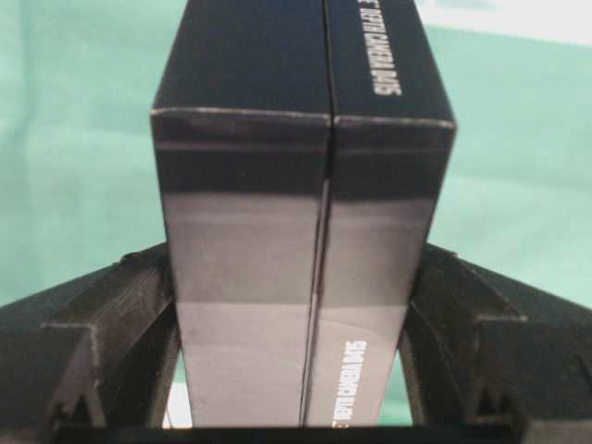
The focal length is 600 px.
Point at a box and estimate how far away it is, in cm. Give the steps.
Position in the image: (302, 223)
Endpoints: (164, 213), (433, 213)
Span in the image = 433 - 164 = 269 px
Actual span: about 5.0 cm
Depth = focal length * actual span / span in the image = 600 * 5.0 / 269 = 11.2 cm
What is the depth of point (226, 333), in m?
0.134
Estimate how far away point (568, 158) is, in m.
0.418
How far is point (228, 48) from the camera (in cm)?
10.9
